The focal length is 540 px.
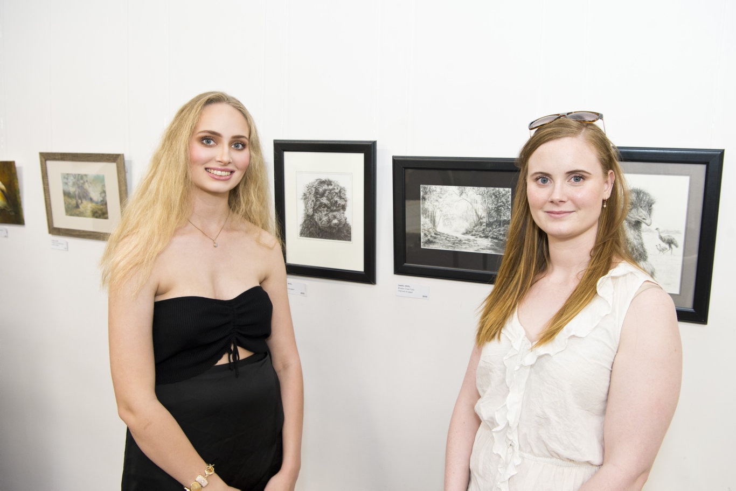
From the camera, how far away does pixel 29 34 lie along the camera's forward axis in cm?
366

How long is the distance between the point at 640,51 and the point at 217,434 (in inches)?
82.7

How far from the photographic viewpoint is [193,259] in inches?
74.6

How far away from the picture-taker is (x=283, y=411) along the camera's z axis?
86.0 inches

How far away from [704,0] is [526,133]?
0.75 metres

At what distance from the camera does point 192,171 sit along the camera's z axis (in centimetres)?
193

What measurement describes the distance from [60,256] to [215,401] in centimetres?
250

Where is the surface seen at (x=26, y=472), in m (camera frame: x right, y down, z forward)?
(-2.70, 1.79, 4.24)

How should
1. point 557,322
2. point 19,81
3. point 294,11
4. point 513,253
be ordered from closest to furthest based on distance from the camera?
point 557,322, point 513,253, point 294,11, point 19,81

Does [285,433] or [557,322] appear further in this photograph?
[285,433]

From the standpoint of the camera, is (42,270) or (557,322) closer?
(557,322)

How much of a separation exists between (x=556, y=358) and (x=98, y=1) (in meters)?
3.42

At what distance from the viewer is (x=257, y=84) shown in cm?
285

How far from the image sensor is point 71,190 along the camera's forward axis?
140 inches

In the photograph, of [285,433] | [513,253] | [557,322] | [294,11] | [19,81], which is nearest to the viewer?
[557,322]

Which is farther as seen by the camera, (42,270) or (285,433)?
(42,270)

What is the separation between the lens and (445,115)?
238 cm

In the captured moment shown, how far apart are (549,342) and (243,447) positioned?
1.20 m

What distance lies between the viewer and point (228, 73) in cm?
293

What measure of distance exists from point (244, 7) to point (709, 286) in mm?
2524

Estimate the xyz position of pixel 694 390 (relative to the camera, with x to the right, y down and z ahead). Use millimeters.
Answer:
(1258, 557, 2068)

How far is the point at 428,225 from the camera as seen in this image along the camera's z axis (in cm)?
247

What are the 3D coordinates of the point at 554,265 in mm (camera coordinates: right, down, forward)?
(581, 61, 1678)
